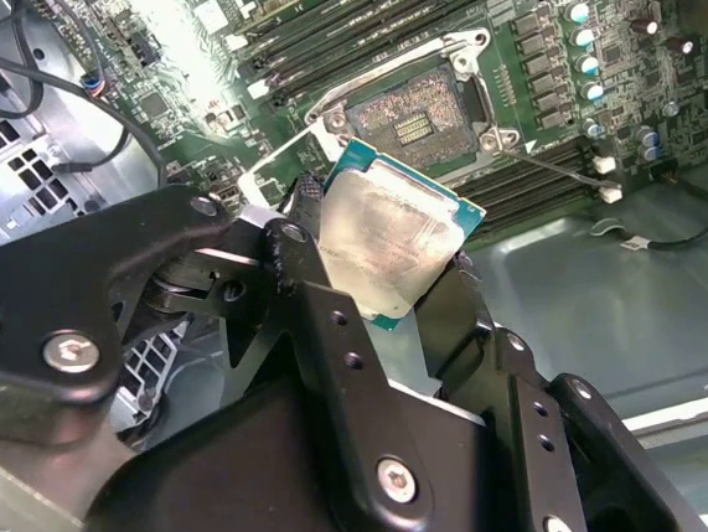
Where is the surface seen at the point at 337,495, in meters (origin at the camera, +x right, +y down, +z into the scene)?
(-0.002, 0.029, 0.061)

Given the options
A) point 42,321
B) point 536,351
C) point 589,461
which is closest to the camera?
point 42,321

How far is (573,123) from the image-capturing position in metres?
0.268

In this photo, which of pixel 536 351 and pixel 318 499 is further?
pixel 536 351

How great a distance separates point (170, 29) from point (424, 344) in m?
0.205

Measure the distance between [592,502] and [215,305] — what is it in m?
0.086

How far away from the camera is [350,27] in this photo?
24.0 cm

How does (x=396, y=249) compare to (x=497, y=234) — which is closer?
(x=396, y=249)

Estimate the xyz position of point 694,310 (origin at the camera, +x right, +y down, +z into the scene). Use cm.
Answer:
(15.1, 2.0, 21.8)

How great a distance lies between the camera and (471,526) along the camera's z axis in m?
0.070

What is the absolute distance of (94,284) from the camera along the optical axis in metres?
0.071

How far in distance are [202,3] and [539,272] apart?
22.7 centimetres

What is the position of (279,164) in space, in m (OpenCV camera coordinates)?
(-0.043, -0.058, 0.283)

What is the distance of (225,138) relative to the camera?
0.274 meters

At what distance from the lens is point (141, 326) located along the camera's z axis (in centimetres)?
9.5

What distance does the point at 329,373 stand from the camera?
0.239 feet

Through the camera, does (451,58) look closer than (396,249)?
No

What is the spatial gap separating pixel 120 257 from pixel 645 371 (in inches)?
8.18

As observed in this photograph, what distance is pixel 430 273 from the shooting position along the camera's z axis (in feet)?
0.489

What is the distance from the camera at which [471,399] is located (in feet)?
0.357

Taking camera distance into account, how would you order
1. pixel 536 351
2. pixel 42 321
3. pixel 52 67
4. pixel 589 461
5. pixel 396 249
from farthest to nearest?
1. pixel 52 67
2. pixel 536 351
3. pixel 396 249
4. pixel 589 461
5. pixel 42 321

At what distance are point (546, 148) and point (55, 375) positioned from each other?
0.274 meters

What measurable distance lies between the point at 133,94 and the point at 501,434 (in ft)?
0.840
